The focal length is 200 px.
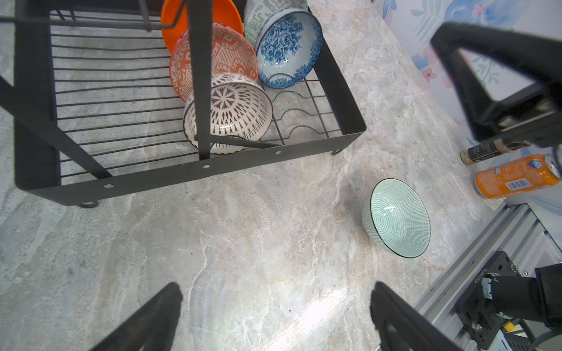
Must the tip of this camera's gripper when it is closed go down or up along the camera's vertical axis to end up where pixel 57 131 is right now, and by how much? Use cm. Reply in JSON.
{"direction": "up", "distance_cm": 8.1}

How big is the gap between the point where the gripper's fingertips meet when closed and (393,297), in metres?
0.051

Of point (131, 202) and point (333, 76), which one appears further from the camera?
point (333, 76)

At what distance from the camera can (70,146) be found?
0.141 meters

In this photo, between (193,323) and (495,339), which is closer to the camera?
(193,323)

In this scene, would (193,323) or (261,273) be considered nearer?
(193,323)

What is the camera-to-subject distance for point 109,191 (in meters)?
0.214

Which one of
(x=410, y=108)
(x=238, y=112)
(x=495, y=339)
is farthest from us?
(x=410, y=108)

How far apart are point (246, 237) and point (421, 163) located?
42.0 centimetres

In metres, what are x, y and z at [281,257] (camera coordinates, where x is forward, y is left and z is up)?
(0.283, -0.007, -0.105)

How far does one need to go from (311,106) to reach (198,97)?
29.4cm

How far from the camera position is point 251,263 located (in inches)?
10.59

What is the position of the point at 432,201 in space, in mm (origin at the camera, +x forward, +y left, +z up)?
(413, -329, -43)

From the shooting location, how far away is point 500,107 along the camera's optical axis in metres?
0.129

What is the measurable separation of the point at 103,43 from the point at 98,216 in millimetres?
252

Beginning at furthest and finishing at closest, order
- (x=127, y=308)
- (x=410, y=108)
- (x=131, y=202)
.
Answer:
(x=410, y=108) > (x=131, y=202) > (x=127, y=308)

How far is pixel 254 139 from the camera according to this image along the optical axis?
30.2cm

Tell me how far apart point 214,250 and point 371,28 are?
678 mm

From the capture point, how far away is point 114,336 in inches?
2.47

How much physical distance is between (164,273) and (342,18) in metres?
0.672

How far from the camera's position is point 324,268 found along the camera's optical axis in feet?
0.975

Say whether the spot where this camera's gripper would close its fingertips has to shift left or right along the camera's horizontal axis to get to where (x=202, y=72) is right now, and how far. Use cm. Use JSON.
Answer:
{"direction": "left", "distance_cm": 4.5}

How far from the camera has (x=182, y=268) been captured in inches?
9.58

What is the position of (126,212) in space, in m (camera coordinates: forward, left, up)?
(0.245, 0.187, -0.038)

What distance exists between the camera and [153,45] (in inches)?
12.87

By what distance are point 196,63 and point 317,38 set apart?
0.291 m

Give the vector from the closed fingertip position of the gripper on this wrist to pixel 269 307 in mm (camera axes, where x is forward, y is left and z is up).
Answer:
(164, 8, -106)
